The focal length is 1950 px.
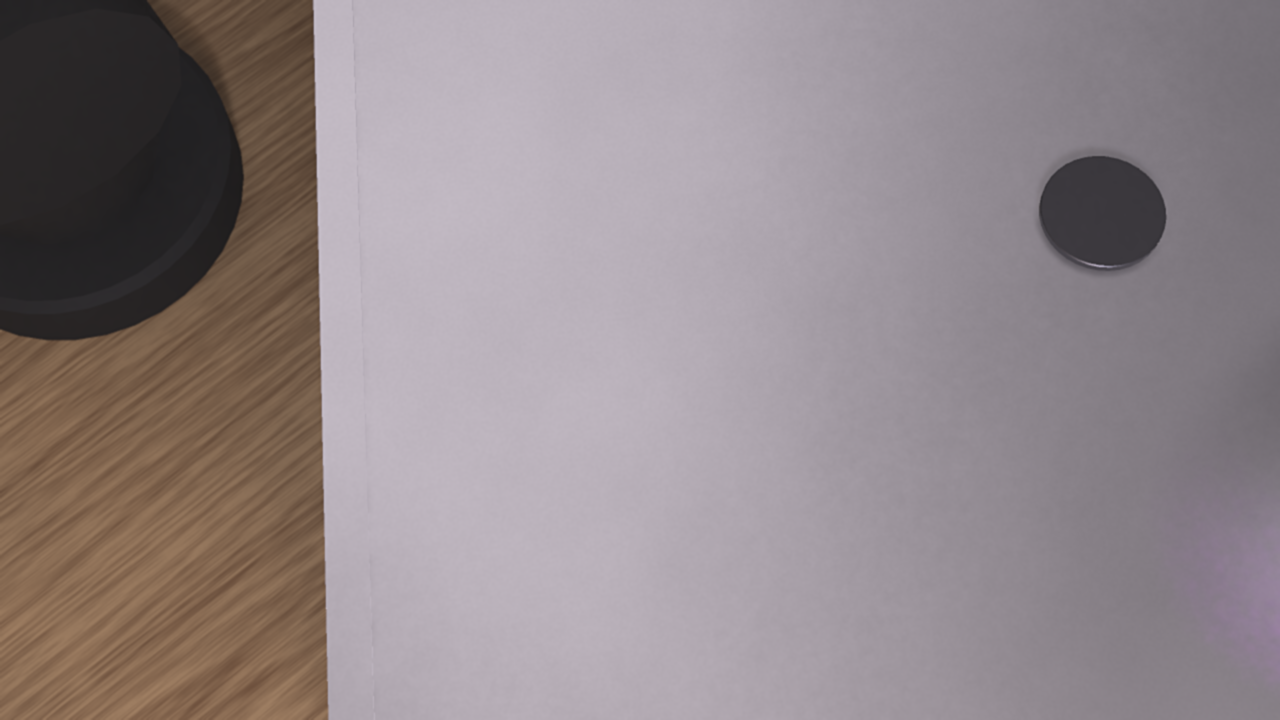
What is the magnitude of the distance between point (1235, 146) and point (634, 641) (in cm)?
16.0

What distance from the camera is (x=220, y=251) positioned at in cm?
82.8

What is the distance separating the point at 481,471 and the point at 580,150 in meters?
0.072

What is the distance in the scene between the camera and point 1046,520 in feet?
1.206

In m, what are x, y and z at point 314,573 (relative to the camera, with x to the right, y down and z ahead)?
(-0.130, 0.085, 0.777)

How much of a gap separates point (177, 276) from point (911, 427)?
49.8 centimetres

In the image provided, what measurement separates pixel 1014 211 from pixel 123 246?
0.495m

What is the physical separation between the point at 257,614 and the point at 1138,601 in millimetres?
480

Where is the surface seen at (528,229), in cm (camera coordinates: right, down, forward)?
(-2.3, -2.6, 39.3)

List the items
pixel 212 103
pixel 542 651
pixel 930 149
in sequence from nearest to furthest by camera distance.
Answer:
pixel 542 651
pixel 930 149
pixel 212 103

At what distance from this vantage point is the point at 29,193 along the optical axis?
0.720m

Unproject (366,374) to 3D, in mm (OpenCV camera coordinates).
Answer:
(-54, 3, 382)

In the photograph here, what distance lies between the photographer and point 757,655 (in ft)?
1.176

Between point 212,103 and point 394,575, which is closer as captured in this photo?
point 394,575

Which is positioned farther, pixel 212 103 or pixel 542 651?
pixel 212 103

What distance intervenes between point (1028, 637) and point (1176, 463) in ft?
0.150

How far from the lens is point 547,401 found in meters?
0.379

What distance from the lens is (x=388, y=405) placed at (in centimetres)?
37.9

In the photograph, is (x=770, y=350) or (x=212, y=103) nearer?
(x=770, y=350)

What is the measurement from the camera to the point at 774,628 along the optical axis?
0.360 m

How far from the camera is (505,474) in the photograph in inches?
14.68

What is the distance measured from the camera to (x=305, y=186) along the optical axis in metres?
0.846

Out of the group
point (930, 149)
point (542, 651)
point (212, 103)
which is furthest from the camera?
point (212, 103)
